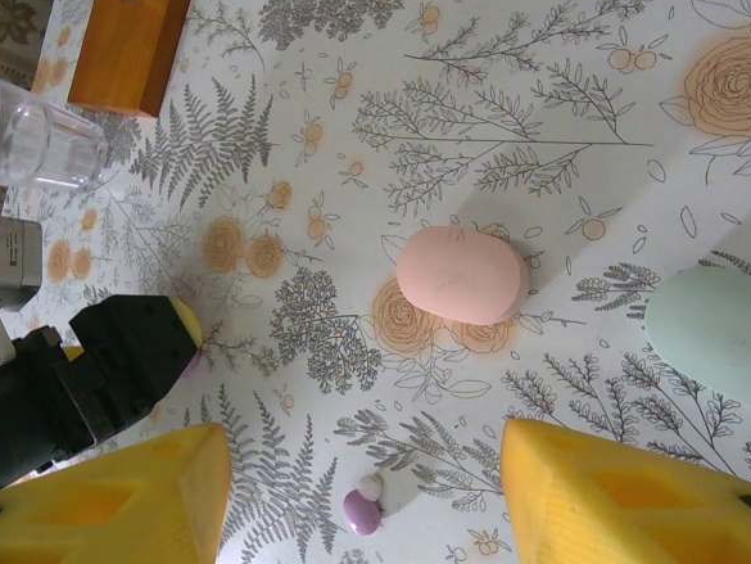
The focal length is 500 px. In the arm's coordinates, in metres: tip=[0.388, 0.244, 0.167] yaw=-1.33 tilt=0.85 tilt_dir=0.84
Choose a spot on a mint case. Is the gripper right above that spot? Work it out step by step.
Mint case: pixel (715, 334)
Going straight down, the gripper lands at: (550, 399)
Offset right in the picture ≈ 0.062 m
Offset up in the picture ≈ 0.023 m
Picture right, in the arm's axes = (cos(yaw), sin(yaw)) = (cos(-1.33), sin(-1.33)) = (0.238, -0.971)
Picture up, in the arm's axes = (-sin(yaw), cos(yaw)) = (0.971, 0.238)
Move = offset right * picture right + offset up * picture up = 0.062 * (0.238, -0.971) + 0.023 * (0.971, 0.238) = (0.037, -0.055) m
Goal = tip + move = (0.388, 0.244) + (0.037, -0.055) = (0.425, 0.189) m
Distance to move = sqrt(0.037^2 + (-0.055)^2) = 0.066 m
Lined up (within 0.02 m)? 0.066 >= 0.02, so no
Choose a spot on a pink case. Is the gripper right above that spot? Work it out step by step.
Pink case: pixel (458, 275)
Going straight down, the gripper lands at: (550, 399)
Offset right in the picture ≈ -0.028 m
Offset up in the picture ≈ 0.054 m
Picture right, in the arm's axes = (cos(yaw), sin(yaw)) = (cos(-1.33), sin(-1.33)) = (0.238, -0.971)
Picture up, in the arm's axes = (-sin(yaw), cos(yaw)) = (0.971, 0.238)
Move = offset right * picture right + offset up * picture up = -0.028 * (0.238, -0.971) + 0.054 * (0.971, 0.238) = (0.046, 0.040) m
Goal = tip + move = (0.388, 0.244) + (0.046, 0.040) = (0.434, 0.284) m
Distance to move = sqrt(0.046^2 + 0.040^2) = 0.061 m
Lined up (within 0.02 m)? 0.061 >= 0.02, so no
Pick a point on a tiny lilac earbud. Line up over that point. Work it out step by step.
Tiny lilac earbud: pixel (362, 508)
Going straight down, the gripper lands at: (550, 399)
Offset right in the picture ≈ -0.092 m
Offset up in the picture ≈ -0.052 m
Picture right, in the arm's axes = (cos(yaw), sin(yaw)) = (cos(-1.33), sin(-1.33)) = (0.238, -0.971)
Picture up, in the arm's axes = (-sin(yaw), cos(yaw)) = (0.971, 0.238)
Move = offset right * picture right + offset up * picture up = -0.092 * (0.238, -0.971) + (-0.052) * (0.971, 0.238) = (-0.072, 0.077) m
Goal = tip + move = (0.388, 0.244) + (-0.072, 0.077) = (0.316, 0.321) m
Distance to move = sqrt((-0.072)^2 + 0.077^2) = 0.105 m
Lined up already (within 0.02 m)? 0.105 >= 0.02, so no
